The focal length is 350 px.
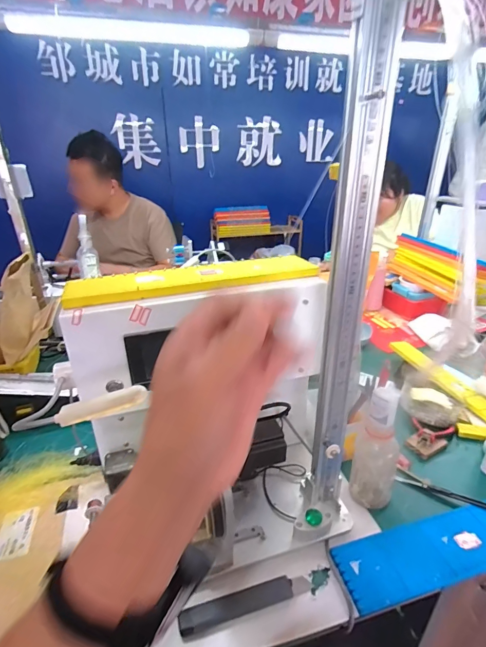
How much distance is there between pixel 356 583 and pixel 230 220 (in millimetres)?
2179

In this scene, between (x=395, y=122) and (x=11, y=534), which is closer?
(x=11, y=534)

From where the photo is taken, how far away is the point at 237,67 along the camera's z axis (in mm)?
2227

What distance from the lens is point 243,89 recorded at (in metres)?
2.297

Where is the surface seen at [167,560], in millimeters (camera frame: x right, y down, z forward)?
(-47, 148, 221)

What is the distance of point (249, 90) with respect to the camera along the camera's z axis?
2.322m

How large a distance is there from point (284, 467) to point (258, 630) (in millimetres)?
230

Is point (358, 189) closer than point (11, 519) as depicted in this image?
Yes

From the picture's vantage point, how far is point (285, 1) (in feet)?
6.856

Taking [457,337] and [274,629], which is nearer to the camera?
[274,629]

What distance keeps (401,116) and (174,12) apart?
1485 millimetres

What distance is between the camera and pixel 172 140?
245.4 cm

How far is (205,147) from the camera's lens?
8.080 ft

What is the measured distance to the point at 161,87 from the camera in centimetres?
224.3

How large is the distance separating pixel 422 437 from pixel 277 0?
2.538 m

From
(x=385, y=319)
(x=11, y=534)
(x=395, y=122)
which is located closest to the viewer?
(x=11, y=534)

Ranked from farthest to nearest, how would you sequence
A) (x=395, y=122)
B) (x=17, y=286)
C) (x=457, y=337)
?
(x=395, y=122) > (x=457, y=337) > (x=17, y=286)

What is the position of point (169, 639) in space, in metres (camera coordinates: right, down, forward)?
(-0.086, 0.370, 0.415)

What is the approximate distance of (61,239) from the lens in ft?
6.381

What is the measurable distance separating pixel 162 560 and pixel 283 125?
272.8 centimetres

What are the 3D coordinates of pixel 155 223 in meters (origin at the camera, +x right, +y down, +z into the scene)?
(-0.412, -0.476, 1.677)

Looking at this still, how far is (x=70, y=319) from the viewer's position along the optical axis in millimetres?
419

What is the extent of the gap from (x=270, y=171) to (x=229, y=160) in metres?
0.316
